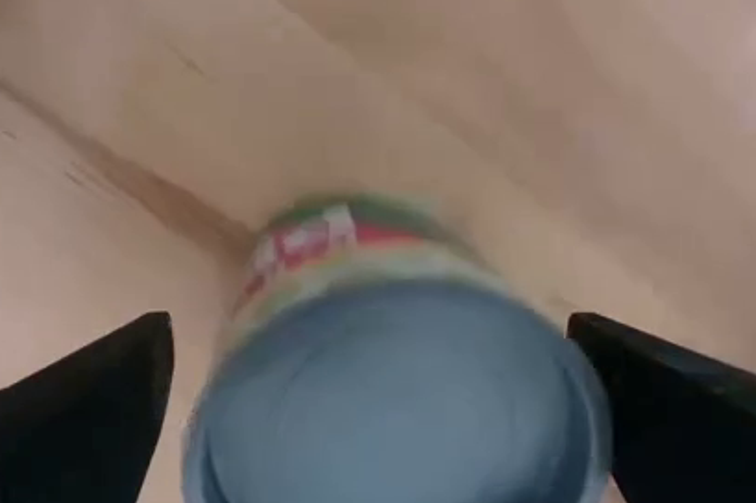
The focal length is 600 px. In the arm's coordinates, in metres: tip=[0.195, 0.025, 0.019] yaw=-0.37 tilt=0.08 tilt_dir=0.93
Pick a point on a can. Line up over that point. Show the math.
Can: at (394, 385)
Spot straight below the gripper: (380, 334)
Error right in the image ≈ 0.000 m
Error up in the image ≈ 0.001 m
Image right, in the arm's axes = (cos(yaw), sin(yaw)) = (cos(-0.37), sin(-0.37)) = (0.932, -0.362)
Image up, in the arm's axes = (-sin(yaw), cos(yaw)) = (0.362, 0.932)
Move = error right × image right + error up × image up = 0.000 × (0.932, -0.362) + 0.001 × (0.362, 0.932) = (0.000, 0.001) m
Target = tip + move = (0.195, 0.025) + (0.000, 0.001) = (0.195, 0.026) m
Distance to move = √(0.000² + 0.001²) = 0.001 m
Lined up already (within 0.02 m)? 0.001 < 0.02, so yes
